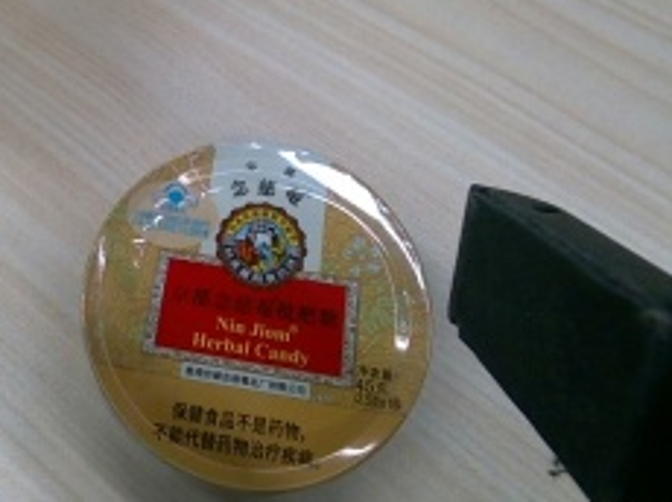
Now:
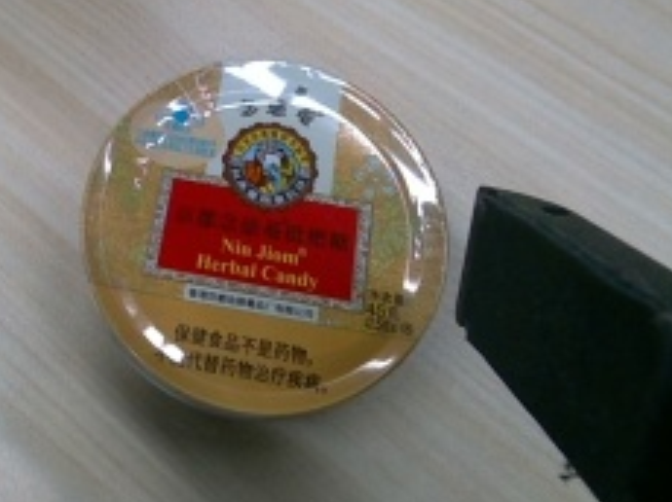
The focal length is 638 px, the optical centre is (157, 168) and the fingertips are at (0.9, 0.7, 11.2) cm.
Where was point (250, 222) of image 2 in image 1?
[243, 300]
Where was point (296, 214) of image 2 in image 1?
[287, 292]
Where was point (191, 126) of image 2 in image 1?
[185, 207]
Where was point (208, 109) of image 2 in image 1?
[202, 190]
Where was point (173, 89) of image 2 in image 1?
[168, 170]
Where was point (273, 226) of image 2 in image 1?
[265, 304]
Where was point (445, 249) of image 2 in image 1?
[429, 322]
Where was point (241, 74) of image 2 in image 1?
[232, 154]
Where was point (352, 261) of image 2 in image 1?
[340, 337]
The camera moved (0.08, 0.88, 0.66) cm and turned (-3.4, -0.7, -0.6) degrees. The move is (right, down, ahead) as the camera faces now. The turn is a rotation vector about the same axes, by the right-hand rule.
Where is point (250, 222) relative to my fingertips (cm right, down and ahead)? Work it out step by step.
Match in image 1: (243, 300)
Lens distortion: small
Corrected for the turn = (243, 300) rotated by (3.4, 0.7, 0.6) degrees = (249, 262)
Shift in y = 262 − 222 = 40 px
Pixels from centre = 262 − 168 = 94 px
Depth = (focal length × move down − pixels from centre × move ahead) ÷ shift = (638 × 0.88 − 94 × 0.66) ÷ 40 = (561.44 − 62.04) ÷ 40 = 499.4 ÷ 40 = 12.5 cm
Right of the camera = (x − centre x) × depth ÷ focal length = (250 − 157) × 12.5 ÷ 638 = 1.8 cm
Down from the camera = (y − centre y) × depth ÷ focal length = (222 − 168) × 12.5 ÷ 638 = 1.1 cm
From the fingertips = (right, down, depth) − fingertips = (1.8, 1.1, 12.5) − (0.9, 0.7, 11.2) = (0.9, 0.4, 1.3) cm
Between the fingers? maybe
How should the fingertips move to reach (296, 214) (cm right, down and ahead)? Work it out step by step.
Match in image 1: (287, 292)
Lens distortion: small
Corrected for the turn = (287, 292) rotated by (3.4, 0.7, 0.6) degrees = (293, 255)
Shift in y = 255 − 214 = 41 px
Pixels from centre = 255 − 168 = 87 px
Depth = (focal length × move down − pixels from centre × move ahead) ÷ shift = (638 × 0.88 − 87 × 0.66) ÷ 41 = (561.44 − 57.42) ÷ 41 = 504.02 ÷ 41 = 12.3 cm
Right of the camera = (x − centre x) × depth ÷ focal length = (296 − 157) × 12.3 ÷ 638 = 2.7 cm
Down from the camera = (y − centre y) × depth ÷ focal length = (214 − 168) × 12.3 ÷ 638 = 0.9 cm
From the fingertips = (right, down, depth) − fingertips = (2.7, 0.9, 12.3) − (0.9, 0.7, 11.2) = (1.8, 0.2, 1.1) cm
Between the fingers? maybe
